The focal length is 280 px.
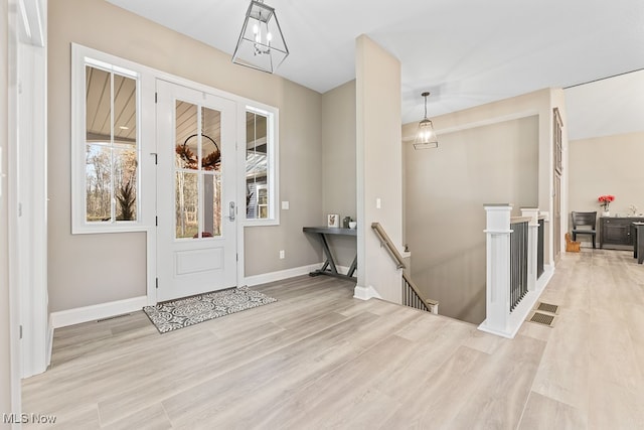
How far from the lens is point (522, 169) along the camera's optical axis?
16.0 feet

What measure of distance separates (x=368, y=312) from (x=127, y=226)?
99.0 inches

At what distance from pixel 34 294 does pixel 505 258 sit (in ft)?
10.6

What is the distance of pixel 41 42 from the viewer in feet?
5.97

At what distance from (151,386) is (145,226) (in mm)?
1722

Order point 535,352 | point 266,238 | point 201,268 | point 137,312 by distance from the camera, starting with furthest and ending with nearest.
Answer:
point 266,238 > point 201,268 > point 137,312 > point 535,352

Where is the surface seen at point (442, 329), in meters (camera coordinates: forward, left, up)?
(2.30, -0.99, -0.94)

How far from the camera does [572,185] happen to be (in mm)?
7785

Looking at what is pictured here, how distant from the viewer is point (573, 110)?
5.89 metres

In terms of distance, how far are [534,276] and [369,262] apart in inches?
79.0

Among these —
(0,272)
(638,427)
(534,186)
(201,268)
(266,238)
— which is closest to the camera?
(0,272)

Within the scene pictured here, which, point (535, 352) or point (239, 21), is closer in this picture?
point (535, 352)

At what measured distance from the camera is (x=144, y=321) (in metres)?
2.52

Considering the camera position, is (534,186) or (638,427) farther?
(534,186)

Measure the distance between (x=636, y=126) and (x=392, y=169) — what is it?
7.45 metres

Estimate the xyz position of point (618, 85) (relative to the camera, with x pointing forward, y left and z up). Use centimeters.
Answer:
(478, -504, 221)

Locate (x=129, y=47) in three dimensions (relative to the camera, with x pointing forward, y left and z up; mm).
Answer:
(2787, 1912, 1658)

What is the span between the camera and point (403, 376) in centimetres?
169

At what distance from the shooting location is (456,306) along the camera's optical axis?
5555 millimetres

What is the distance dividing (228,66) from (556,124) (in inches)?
212

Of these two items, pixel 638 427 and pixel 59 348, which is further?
pixel 59 348

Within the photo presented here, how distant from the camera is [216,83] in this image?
3.43 metres

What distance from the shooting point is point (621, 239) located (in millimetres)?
6777
